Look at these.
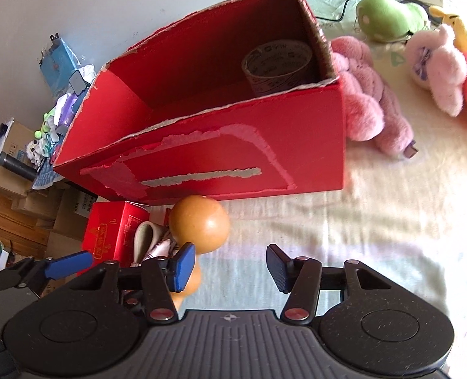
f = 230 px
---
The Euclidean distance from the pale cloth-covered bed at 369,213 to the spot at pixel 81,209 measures 130 centimeters.
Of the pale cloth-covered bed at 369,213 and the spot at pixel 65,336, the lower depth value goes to the spot at pixel 65,336.
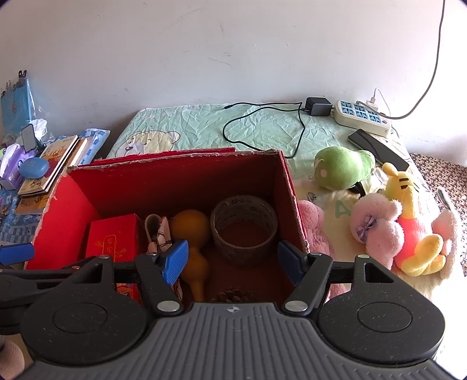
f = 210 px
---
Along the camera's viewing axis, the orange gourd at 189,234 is 26 centimeters out.
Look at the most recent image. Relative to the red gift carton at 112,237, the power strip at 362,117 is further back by 19 centimeters.
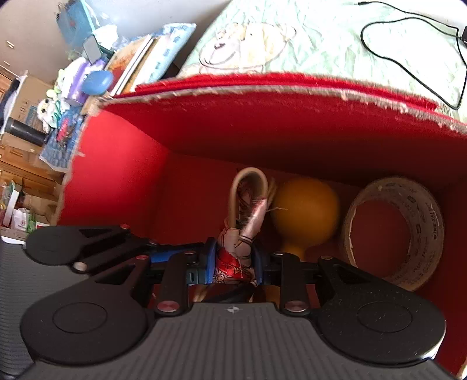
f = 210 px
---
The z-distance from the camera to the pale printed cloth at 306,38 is 24 centimeters.
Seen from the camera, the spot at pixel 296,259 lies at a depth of 9 centimeters.
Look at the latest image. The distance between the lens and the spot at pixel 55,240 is 10 centimeters.
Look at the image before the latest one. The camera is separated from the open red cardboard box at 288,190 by 20 centimeters.
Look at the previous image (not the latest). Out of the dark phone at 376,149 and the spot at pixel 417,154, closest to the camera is the dark phone at 376,149.
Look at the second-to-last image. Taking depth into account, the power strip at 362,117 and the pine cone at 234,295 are 50 centimeters apart.
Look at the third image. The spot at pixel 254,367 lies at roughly 3 centimeters from the camera.
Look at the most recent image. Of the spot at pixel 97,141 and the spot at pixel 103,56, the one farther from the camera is the spot at pixel 103,56.
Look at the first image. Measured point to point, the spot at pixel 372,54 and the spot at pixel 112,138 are 39 centimeters apart.
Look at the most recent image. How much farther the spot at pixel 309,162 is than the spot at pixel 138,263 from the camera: 8 centimeters.
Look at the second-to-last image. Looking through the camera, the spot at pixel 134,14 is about 36 centimeters away.
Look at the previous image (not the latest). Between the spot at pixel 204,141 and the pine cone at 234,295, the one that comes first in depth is the pine cone at 234,295.
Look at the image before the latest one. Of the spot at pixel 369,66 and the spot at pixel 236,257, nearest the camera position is the spot at pixel 236,257.
